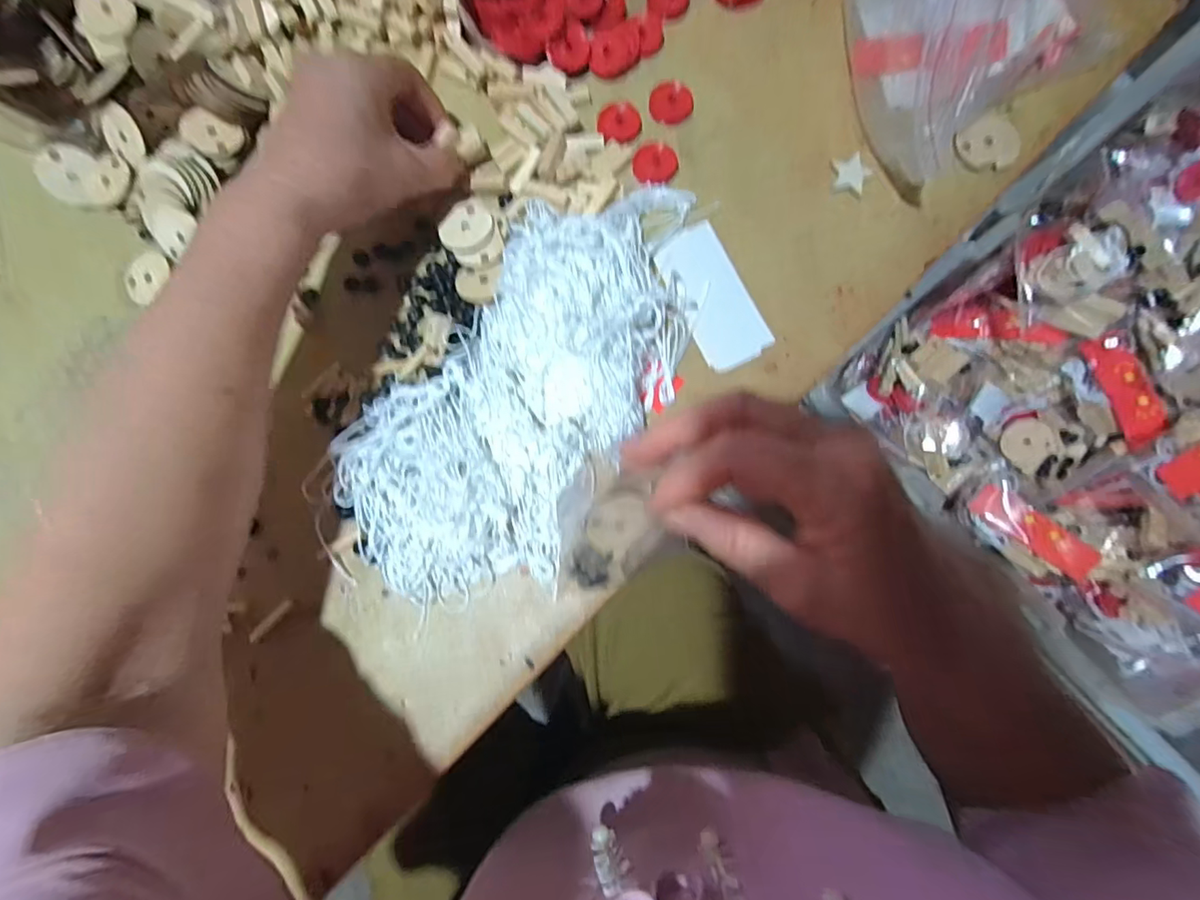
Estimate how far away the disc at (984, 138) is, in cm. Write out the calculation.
Edges: (954, 142), (1021, 142)
Real size ≈ 4.3 cm
Apparent size = 1021 - 954 = 67 px
Focal length ≈ 530 px
Distance from the camera = focal length × real size / apparent size = 530 × 4.3 / 67 = 34.0 cm
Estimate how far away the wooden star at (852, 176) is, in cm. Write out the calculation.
Edges: (859, 152), (859, 196)
Real size ≈ 2.8 cm
Apparent size = 196 - 152 = 44 px
Distance from the camera = focal length × real size / apparent size = 530 × 2.8 / 44 = 33.7 cm
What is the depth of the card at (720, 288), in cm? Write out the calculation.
Edges: (674, 234), (747, 363)
Real size ≈ 9.3 cm
Apparent size = √((747 - 674)² + (363 - 234)²) = 148 px
Distance from the camera = focal length × real size / apparent size = 530 × 9.3 / 148 = 33.3 cm
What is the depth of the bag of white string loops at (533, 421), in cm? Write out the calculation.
Edges: (693, 194), (382, 576)
Real size ≈ 28.5 cm
Apparent size = √((693 - 382)² + (576 - 194)²) = 493 px
Distance from the camera = focal length × real size / apparent size = 530 × 28.5 / 493 = 30.6 cm
